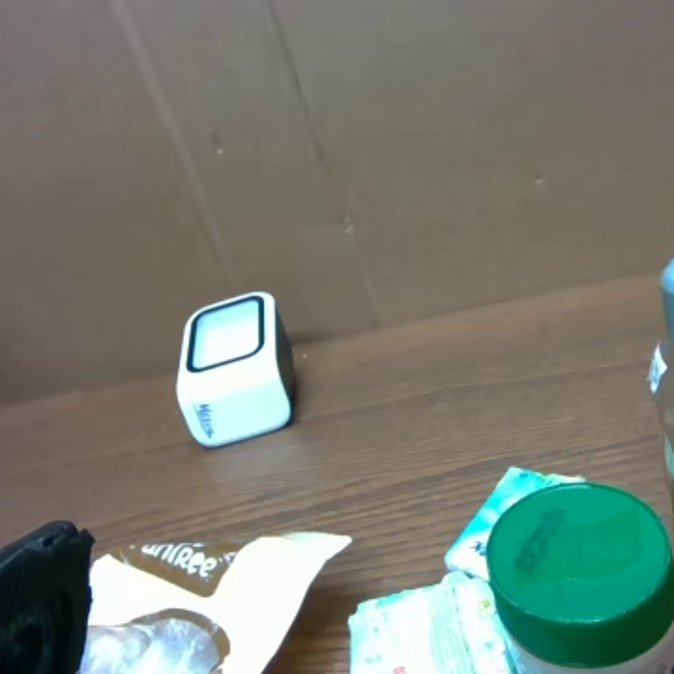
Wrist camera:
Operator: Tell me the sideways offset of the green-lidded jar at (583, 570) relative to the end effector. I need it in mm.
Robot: Close to 60 millimeters right.
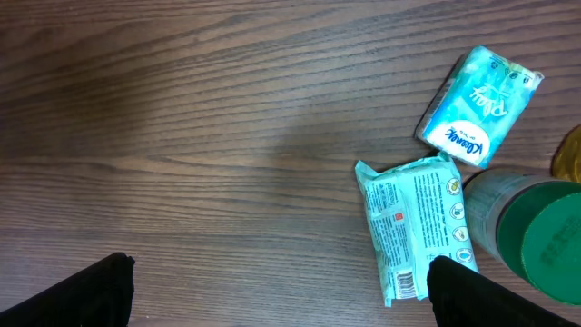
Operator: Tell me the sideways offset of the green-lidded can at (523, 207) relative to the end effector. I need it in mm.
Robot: Close to 137 millimeters right.
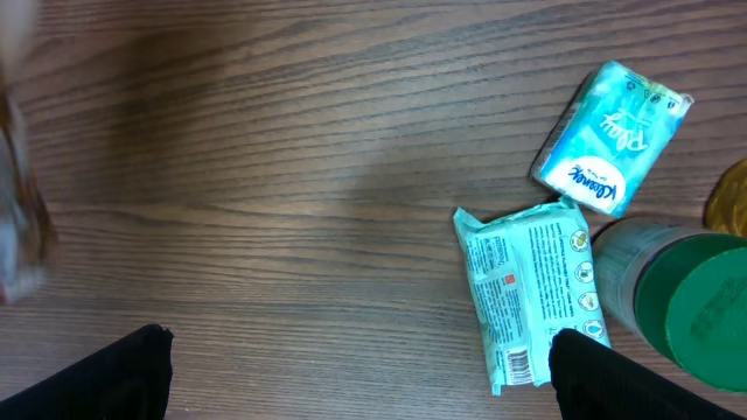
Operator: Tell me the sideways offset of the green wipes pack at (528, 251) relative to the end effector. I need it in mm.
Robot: Close to 91 millimeters right.
